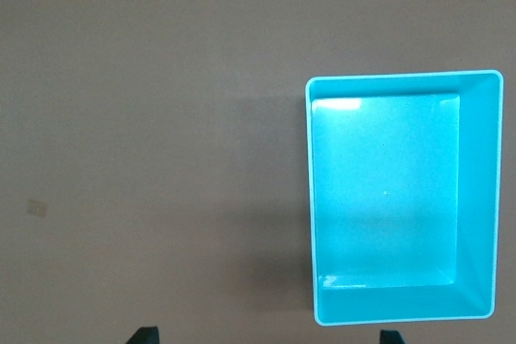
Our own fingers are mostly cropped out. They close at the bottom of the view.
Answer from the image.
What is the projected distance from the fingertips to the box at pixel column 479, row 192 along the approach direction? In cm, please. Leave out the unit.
34.7

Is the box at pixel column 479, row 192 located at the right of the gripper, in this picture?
yes

